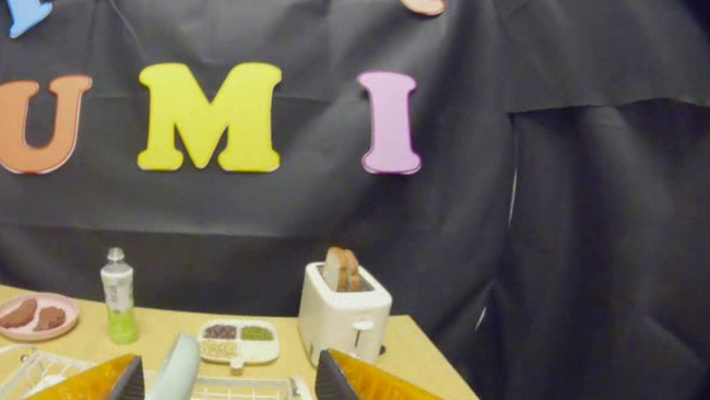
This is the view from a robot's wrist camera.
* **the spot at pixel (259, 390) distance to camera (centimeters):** 46.2
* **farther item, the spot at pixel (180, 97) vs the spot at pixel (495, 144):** spot at pixel (495, 144)
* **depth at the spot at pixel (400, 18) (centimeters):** 94.8
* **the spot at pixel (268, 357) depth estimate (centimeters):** 56.8
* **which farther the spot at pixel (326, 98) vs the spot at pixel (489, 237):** spot at pixel (489, 237)
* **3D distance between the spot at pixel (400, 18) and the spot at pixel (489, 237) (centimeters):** 79.2
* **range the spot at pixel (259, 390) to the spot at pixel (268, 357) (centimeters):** 10.8
